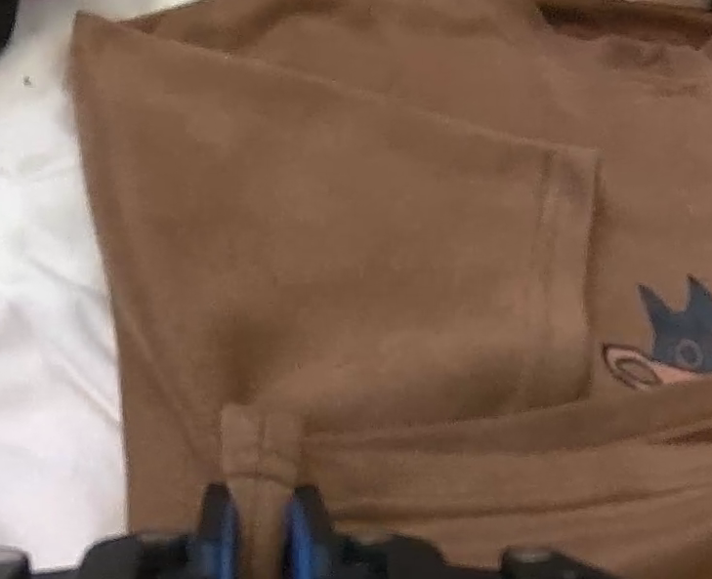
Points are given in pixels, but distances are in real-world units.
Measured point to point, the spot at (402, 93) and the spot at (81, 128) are 0.12 meters apart.
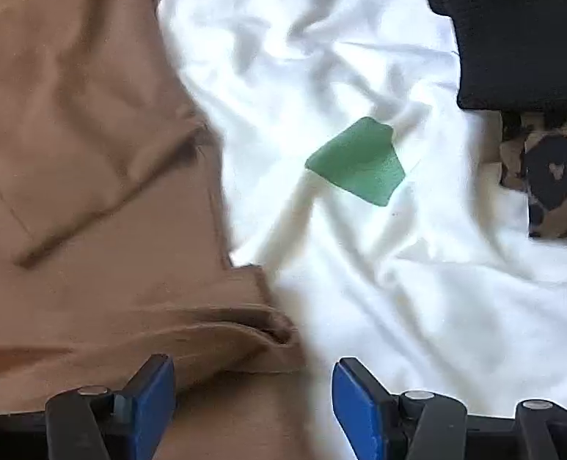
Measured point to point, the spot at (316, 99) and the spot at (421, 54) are 0.07 meters apart.
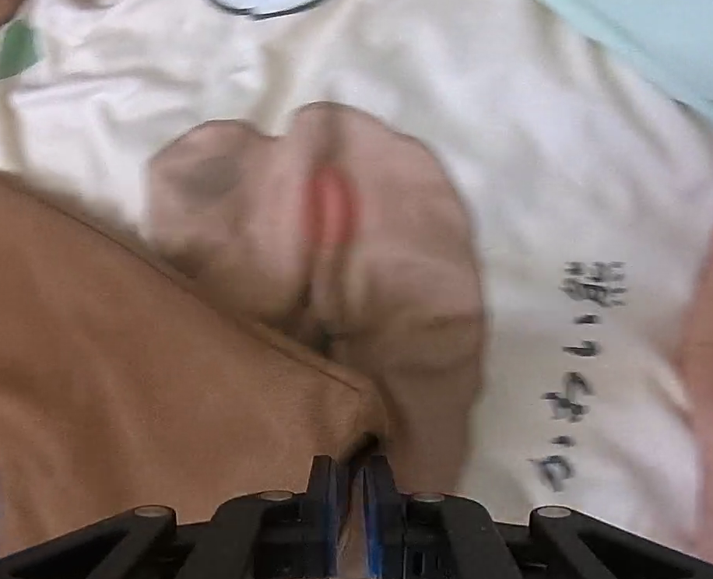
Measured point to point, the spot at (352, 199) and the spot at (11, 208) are 0.22 meters apart.
